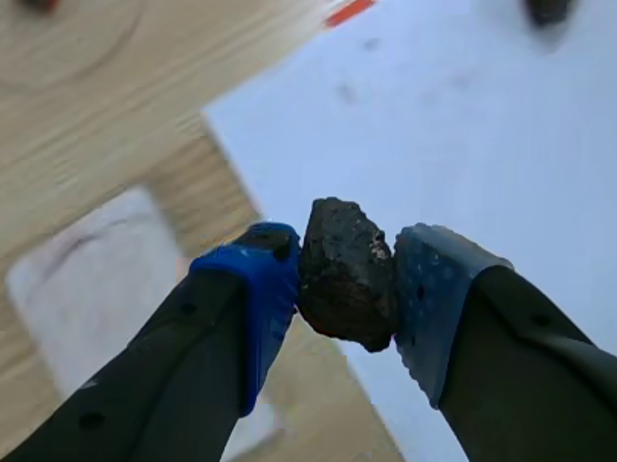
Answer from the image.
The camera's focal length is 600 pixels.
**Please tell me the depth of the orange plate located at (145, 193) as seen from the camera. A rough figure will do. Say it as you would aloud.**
not in the image

